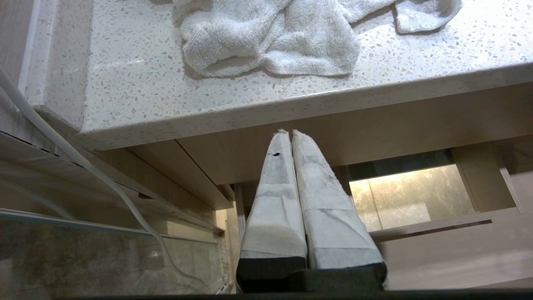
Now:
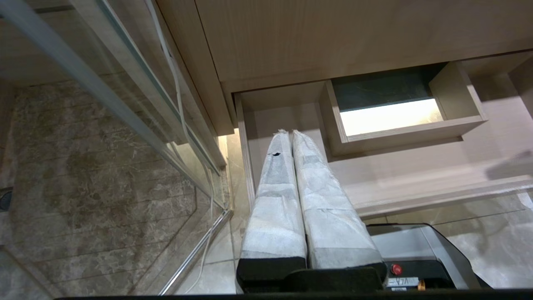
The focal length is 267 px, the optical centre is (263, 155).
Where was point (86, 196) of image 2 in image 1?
[73, 265]
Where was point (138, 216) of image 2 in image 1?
[129, 289]
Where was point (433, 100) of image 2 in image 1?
[455, 166]
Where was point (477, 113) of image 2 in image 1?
[512, 203]
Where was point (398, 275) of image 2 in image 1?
out of view
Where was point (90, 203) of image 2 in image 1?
[78, 273]
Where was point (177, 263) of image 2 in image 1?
out of view
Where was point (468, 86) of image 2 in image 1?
[501, 169]
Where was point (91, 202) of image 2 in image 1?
[79, 271]
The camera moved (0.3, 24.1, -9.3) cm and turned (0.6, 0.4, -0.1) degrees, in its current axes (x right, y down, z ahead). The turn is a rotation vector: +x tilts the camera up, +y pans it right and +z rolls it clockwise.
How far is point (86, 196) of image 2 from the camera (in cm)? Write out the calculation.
In image 1: (73, 265)
Lens distortion: small
Without the rotation = (73, 265) rotated by (-0.6, -0.4, 0.1) degrees = (69, 269)
Parallax in y = 269 − 196 = 73 px
Pixels from centre = 269 − 155 = 114 px
Depth = (focal length × move down − pixels from centre × move ahead) / parallax = (267 × 24.1 − 114 × (-9.3)) / 73 = (6434.7 − (-1060.2)) / 73 = 7494.9 / 73 = 102.7 cm
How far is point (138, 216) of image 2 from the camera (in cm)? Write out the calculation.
In image 1: (129, 289)
Lens distortion: small
Without the rotation = (129, 289) rotated by (-0.6, -0.4, 0.1) degrees = (126, 293)
Parallax in y = 293 − 216 = 77 px
Pixels from centre = 293 − 155 = 138 px
Depth = (focal length × move down − pixels from centre × move ahead) / parallax = (267 × 24.1 − 138 × (-9.3)) / 77 = (6434.7 − (-1283.4)) / 77 = 7718.1 / 77 = 100.2 cm
